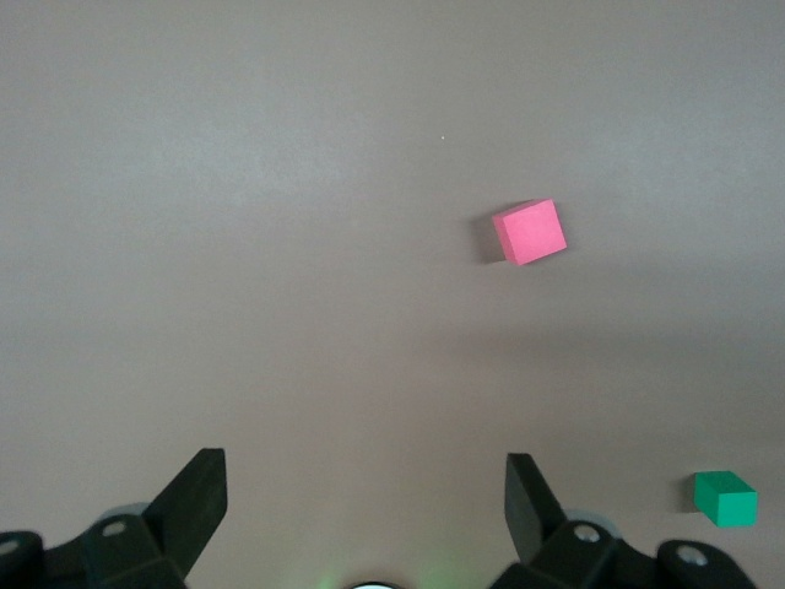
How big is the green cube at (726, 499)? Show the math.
Actual size: about 7.1 cm
Opposite edges: (726, 471), (726, 527)
Size in the image = 527 - 471 = 56 px
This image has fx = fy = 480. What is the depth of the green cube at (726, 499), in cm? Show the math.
Distance = focal length * actual size / size in the image = 480 * 7.1 / 56 = 60.9 cm
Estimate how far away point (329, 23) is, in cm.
55.3
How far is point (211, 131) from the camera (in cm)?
57.8
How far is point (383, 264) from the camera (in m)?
0.608
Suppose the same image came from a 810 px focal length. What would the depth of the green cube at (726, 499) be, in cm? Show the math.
Distance = focal length * actual size / size in the image = 810 * 7.1 / 56 = 102.7 cm
